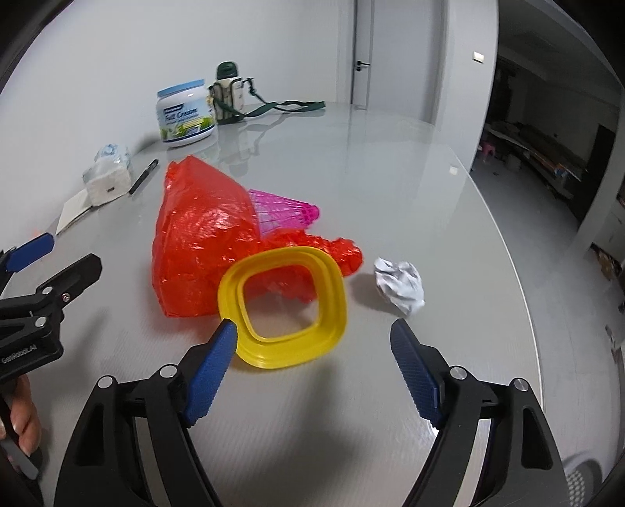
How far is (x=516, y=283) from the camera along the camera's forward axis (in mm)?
195

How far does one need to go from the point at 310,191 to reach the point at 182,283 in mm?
219

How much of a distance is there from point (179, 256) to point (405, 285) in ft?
0.483

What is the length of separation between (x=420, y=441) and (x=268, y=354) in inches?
4.53

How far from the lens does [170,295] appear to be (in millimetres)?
117

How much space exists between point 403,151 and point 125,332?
52.8cm

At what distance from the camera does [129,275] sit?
19.7 centimetres

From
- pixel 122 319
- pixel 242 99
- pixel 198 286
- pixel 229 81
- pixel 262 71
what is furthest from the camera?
pixel 262 71

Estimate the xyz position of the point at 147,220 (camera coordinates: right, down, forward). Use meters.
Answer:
(-0.222, -0.061, 0.261)

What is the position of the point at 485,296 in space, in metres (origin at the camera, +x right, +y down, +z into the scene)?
(0.164, 0.029, 0.185)

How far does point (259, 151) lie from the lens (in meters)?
0.405

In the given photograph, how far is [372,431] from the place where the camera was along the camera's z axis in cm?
11.7

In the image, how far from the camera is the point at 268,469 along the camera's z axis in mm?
100

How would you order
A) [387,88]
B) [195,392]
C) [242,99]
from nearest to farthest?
1. [195,392]
2. [242,99]
3. [387,88]

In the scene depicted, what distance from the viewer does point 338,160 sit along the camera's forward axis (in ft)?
1.213

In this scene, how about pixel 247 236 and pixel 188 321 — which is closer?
pixel 247 236

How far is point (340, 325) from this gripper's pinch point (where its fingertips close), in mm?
22

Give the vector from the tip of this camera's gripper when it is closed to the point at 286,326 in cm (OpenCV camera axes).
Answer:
(-2.0, 0.7, 3.8)

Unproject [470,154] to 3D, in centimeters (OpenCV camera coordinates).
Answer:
(140.9, -100.1, 163.7)

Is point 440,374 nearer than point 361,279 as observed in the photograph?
Yes

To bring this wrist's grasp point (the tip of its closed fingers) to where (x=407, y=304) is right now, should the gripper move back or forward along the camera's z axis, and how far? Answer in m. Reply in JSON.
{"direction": "forward", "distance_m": 0.040}

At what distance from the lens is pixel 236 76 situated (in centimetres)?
51.1

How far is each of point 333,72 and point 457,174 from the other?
6.137 feet

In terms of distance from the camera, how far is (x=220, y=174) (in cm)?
12.5

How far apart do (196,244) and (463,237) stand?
270mm

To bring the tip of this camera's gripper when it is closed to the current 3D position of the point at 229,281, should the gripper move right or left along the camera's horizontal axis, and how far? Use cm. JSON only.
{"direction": "left", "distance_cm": 4.6}

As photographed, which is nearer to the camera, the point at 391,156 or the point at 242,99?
the point at 391,156
